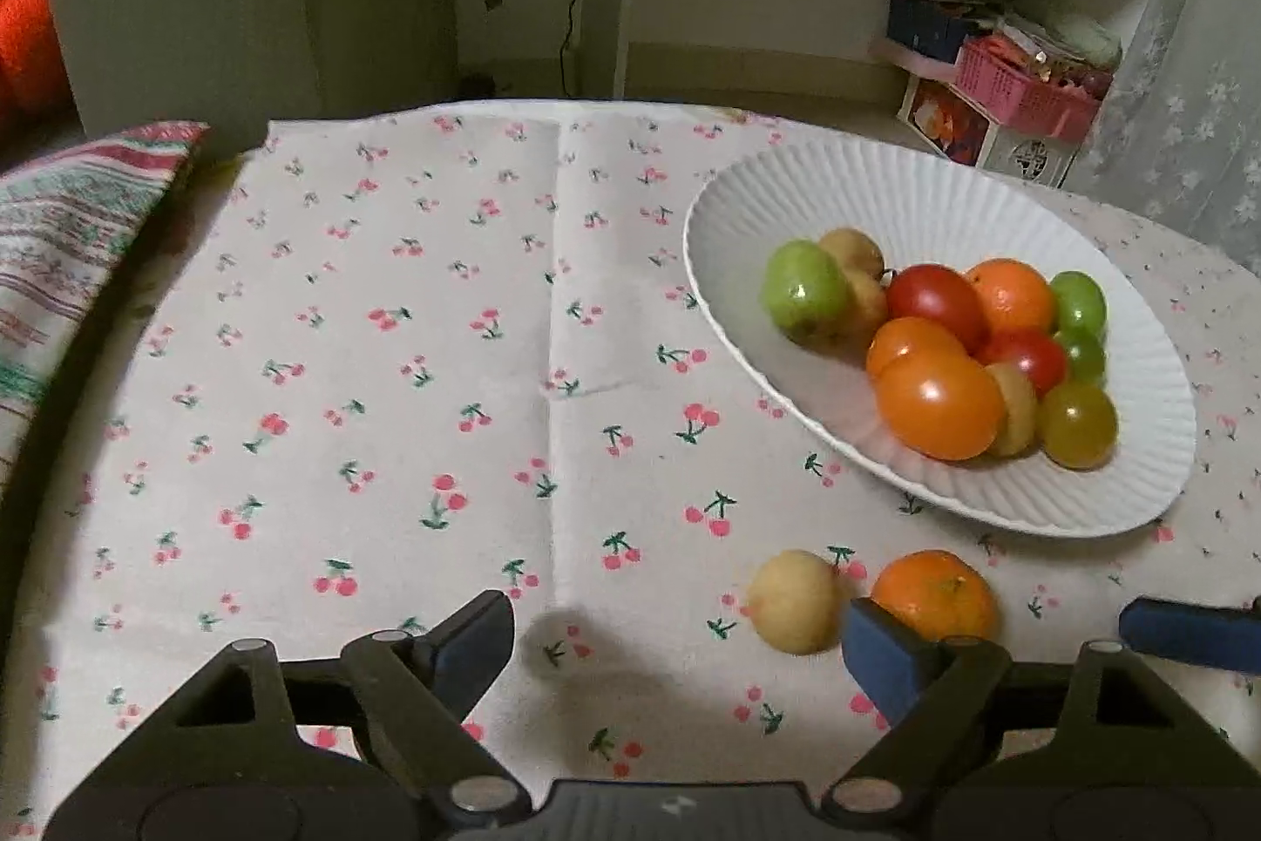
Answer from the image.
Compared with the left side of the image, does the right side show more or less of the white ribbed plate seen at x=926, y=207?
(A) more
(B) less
A
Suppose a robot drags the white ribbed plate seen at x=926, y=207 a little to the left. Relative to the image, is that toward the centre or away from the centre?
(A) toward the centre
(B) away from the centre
A
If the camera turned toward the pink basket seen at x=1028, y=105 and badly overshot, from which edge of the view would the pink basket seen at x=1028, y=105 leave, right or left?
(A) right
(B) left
B
